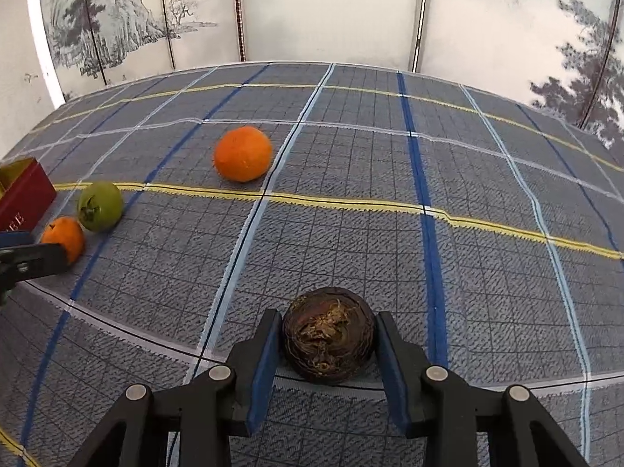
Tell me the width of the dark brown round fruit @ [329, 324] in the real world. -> The dark brown round fruit @ [329, 324] is approximately 3.5 cm in width.
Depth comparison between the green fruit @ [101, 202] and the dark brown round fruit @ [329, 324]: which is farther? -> As for the green fruit @ [101, 202] and the dark brown round fruit @ [329, 324], the farther away is the green fruit.
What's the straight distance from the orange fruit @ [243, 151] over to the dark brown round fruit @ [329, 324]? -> The orange fruit @ [243, 151] and the dark brown round fruit @ [329, 324] sit about 12.6 cm from each other.
